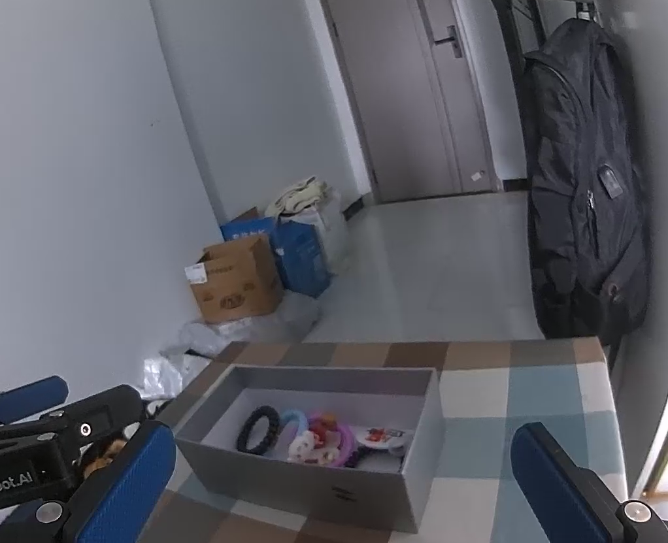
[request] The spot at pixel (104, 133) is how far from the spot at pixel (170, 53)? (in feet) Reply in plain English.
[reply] Straight line: 1.6 feet.
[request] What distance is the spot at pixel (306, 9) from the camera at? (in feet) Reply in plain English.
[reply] Estimated at 7.3 feet.
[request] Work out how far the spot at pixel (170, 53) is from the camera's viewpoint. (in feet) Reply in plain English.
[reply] Roughly 4.3 feet from the viewpoint.
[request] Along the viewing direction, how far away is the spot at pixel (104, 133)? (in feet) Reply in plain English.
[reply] Close to 3.5 feet.
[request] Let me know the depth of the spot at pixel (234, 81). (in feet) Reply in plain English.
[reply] Roughly 5.4 feet.
